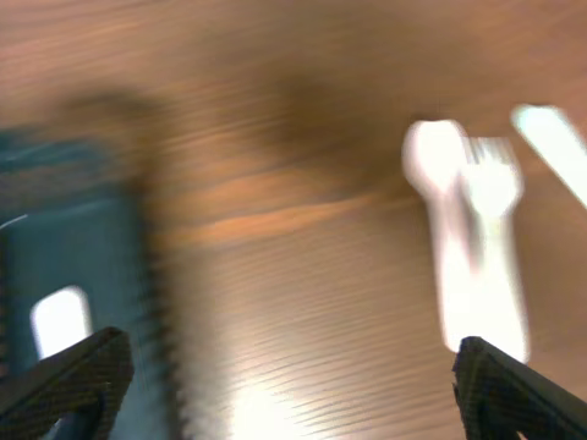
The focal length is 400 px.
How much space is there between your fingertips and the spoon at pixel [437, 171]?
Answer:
About 8.9 inches
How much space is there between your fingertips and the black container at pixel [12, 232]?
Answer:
About 10.3 inches
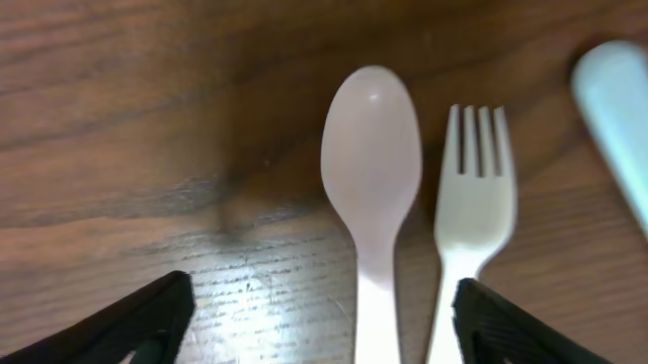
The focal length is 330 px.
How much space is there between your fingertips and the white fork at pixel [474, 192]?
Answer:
About 2.5 inches
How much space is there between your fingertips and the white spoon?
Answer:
About 2.0 inches
